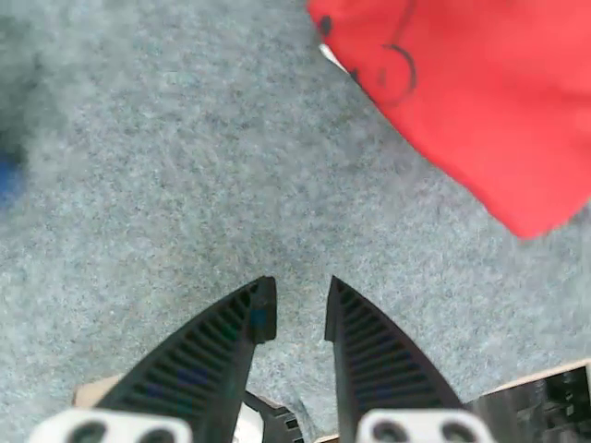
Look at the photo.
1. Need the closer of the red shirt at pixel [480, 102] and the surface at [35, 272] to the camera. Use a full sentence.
Of the red shirt at pixel [480, 102] and the surface at [35, 272], nearest the camera position is the red shirt at pixel [480, 102].
